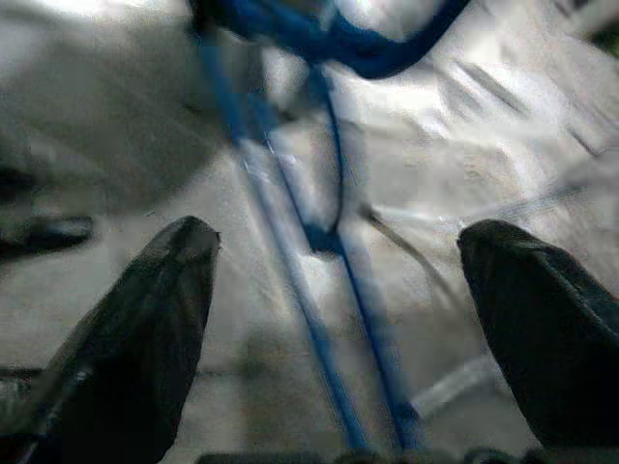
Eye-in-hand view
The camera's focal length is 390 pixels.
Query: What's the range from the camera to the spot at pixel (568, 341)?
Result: 65 mm
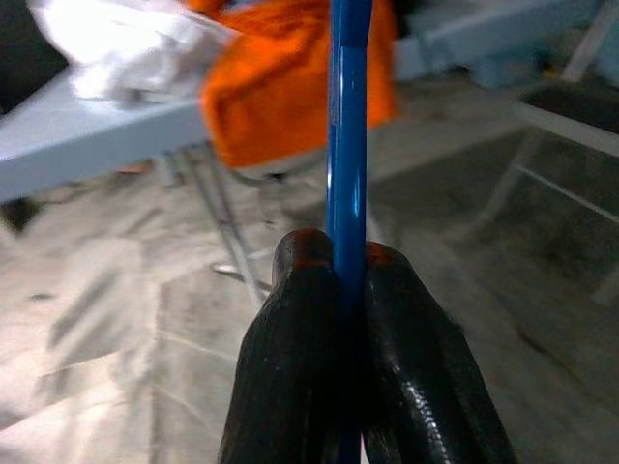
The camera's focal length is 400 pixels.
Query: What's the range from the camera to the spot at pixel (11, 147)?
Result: 376 mm
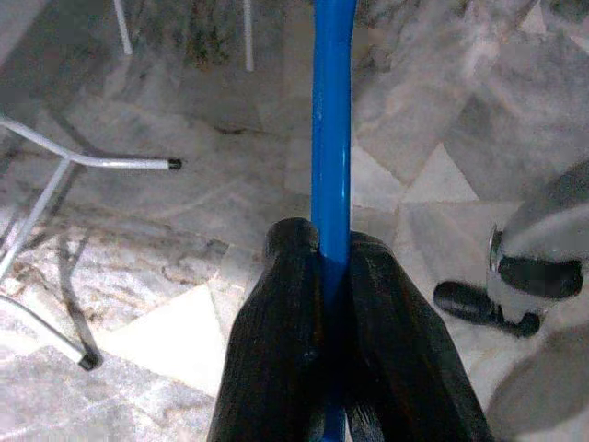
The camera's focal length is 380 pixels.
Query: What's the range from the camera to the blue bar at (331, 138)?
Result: 82 mm
